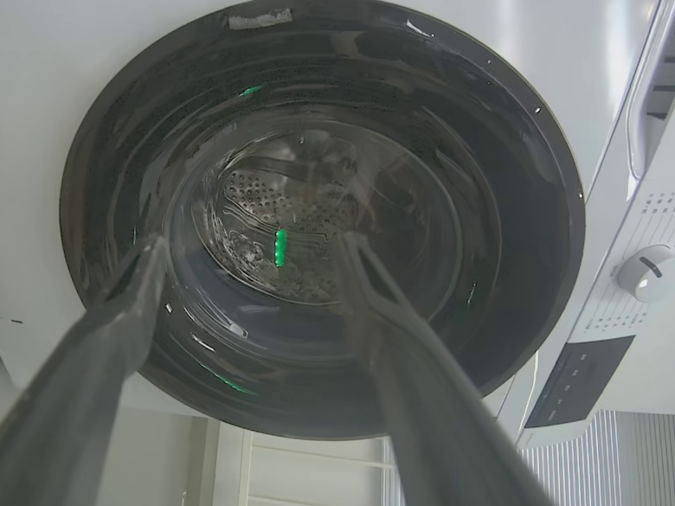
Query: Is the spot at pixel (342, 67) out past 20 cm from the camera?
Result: yes
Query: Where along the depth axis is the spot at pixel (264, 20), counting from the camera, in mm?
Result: 304
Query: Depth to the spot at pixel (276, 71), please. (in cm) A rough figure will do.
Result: 32
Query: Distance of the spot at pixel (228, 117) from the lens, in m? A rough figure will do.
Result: 0.35
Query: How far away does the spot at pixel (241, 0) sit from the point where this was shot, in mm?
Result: 319
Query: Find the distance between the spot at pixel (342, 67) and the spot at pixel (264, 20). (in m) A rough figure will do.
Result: 0.07
